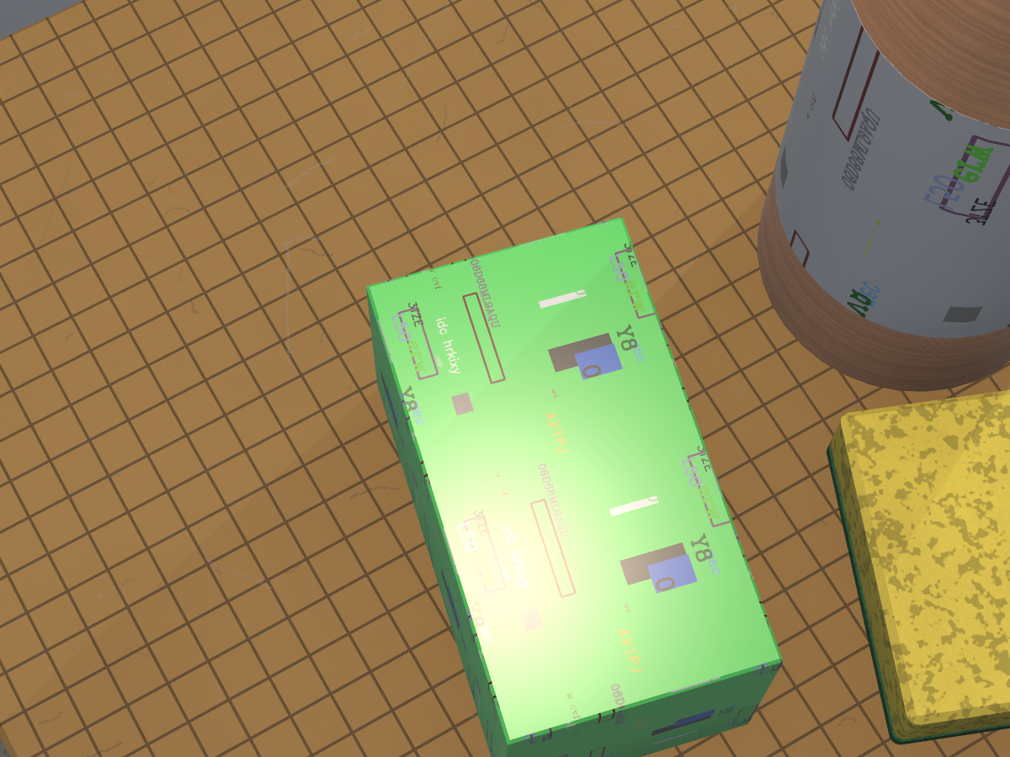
please estimate depth for the point at (469, 279)
(Unit: m)
roughly 0.536 meters
Give the depth of the box near (569, 501) relative to the camera. (Unit: m)
roughly 0.515 meters
For this image, is the point at (501, 290) less than 0.71 meters away from the camera?
yes
Quick one: depth of the point at (62, 624)? (Unit: m)
roughly 0.575 meters
Please compute the straight-line distance between the box near (569, 501) and the point at (62, 624). (Unit: m)
roughly 0.153 meters
